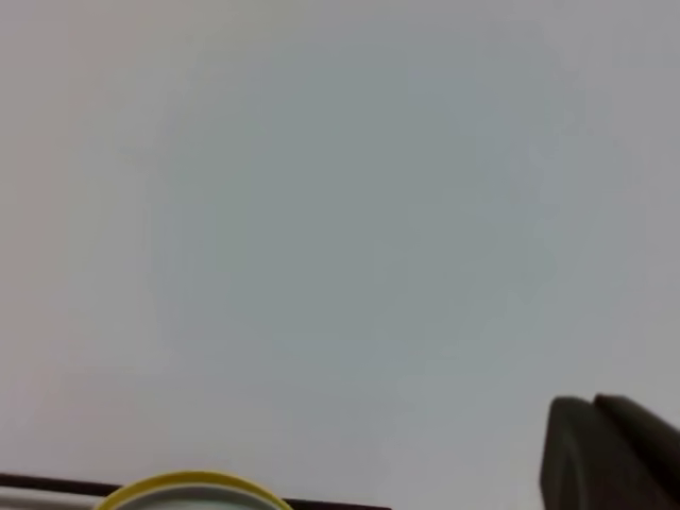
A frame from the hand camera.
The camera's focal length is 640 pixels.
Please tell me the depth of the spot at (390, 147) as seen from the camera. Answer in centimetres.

37.1 cm.

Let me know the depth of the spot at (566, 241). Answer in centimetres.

39.1 cm.

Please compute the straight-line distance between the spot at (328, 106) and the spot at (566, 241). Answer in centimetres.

16.4 cm.

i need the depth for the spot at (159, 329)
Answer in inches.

15.1 in.

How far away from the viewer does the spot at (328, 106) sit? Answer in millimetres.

364 mm.

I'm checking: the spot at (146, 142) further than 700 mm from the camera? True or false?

False.

